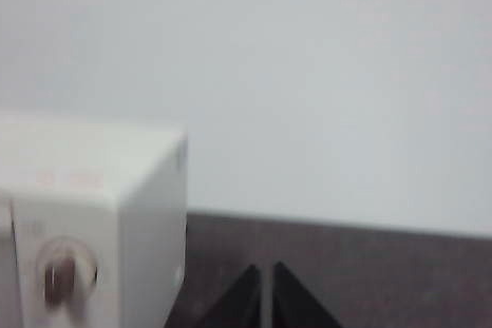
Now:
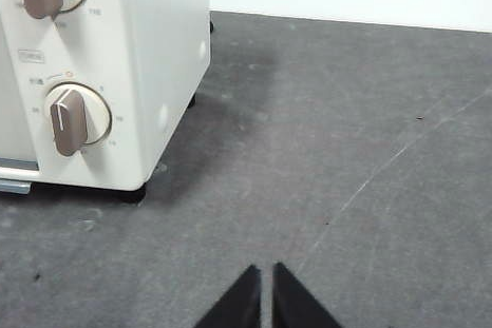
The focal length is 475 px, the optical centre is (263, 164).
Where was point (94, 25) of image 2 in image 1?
[95, 306]
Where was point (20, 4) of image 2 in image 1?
[39, 290]
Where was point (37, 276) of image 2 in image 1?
out of view
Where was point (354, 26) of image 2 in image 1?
[311, 226]
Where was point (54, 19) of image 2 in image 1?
[64, 301]
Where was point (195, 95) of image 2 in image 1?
[169, 308]
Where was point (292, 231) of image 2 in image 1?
out of view
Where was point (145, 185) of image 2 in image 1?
out of view
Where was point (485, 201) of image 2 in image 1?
out of view
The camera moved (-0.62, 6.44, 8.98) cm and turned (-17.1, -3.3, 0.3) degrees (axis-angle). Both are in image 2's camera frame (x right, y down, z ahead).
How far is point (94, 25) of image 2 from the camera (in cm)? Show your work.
In image 1: (95, 306)
Lens distortion: small
Corrected for the turn = (95, 306) rotated by (17.1, 3.3, -0.3) degrees = (132, 160)
Parallax in y = 160 − 25 = 135 px
Pixels from centre = 160 − 164 = -4 px
Depth = (focal length × move down − pixels from centre × move ahead) / parallax = (475 × 6.44 − (-4) × 8.98) / 135 = (3059 − (-35.92)) / 135 = 3094.92 / 135 = 22.9 cm
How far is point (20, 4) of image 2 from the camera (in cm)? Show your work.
In image 1: (39, 290)
Lens distortion: small
Corrected for the turn = (39, 290) rotated by (17.1, 3.3, -0.3) degrees = (79, 145)
Parallax in y = 145 − 4 = 141 px
Pixels from centre = 145 − 164 = -19 px
Depth = (focal length × move down − pixels from centre × move ahead) / parallax = (475 × 6.44 − (-19) × 8.98) / 141 = (3059 − (-170.62)) / 141 = 3229.62 / 141 = 22.9 cm
